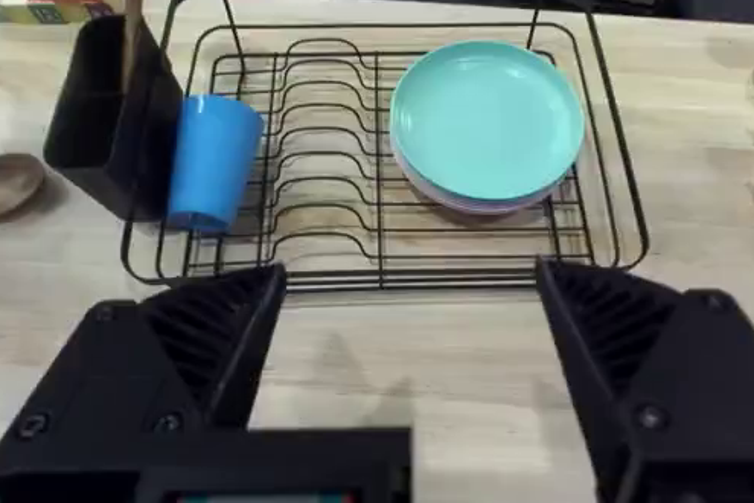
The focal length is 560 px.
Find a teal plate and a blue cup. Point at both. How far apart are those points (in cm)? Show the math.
Teal plate: at (485, 108), depth ≈ 52.9 cm
Blue cup: at (221, 127), depth ≈ 47.1 cm
Difference across the image ≈ 23.3 cm
Depth difference = 52.9 - 47.1 = 5.8 cm
Total distance = √(difference across the image² + depth difference²) = √(23.3² + 5.8²) = 24.0 cm
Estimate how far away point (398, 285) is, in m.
0.50
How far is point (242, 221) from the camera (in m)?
0.53
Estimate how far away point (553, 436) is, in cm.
44.9
